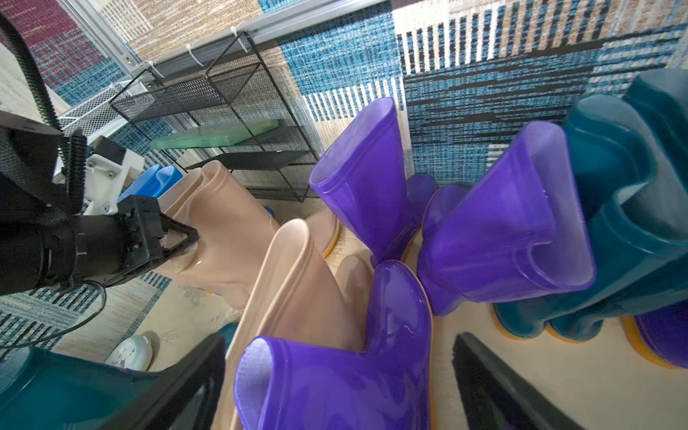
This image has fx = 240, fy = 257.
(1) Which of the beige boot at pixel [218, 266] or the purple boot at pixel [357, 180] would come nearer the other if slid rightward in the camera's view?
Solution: The beige boot
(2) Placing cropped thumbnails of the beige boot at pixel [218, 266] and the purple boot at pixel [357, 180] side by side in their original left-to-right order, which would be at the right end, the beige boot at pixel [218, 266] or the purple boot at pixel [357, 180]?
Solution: The purple boot
